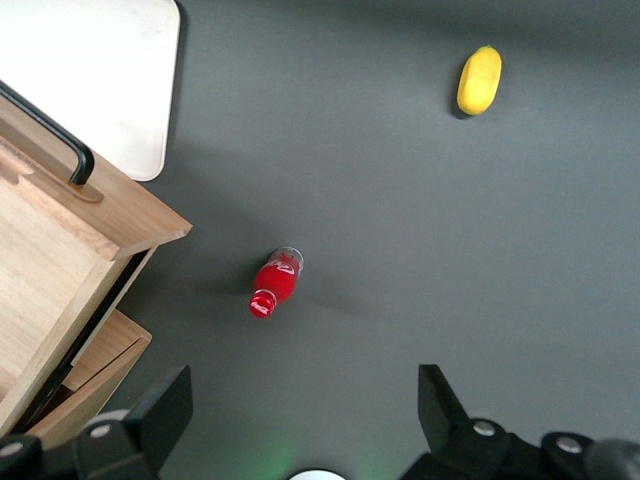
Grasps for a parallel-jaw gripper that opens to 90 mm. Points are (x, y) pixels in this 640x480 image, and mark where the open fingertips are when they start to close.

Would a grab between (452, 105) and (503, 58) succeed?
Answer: Yes

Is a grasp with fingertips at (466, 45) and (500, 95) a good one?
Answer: Yes

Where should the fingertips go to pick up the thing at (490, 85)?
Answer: [[453, 76], [498, 86]]

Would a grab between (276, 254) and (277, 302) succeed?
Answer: No

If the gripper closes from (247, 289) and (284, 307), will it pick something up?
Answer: Yes

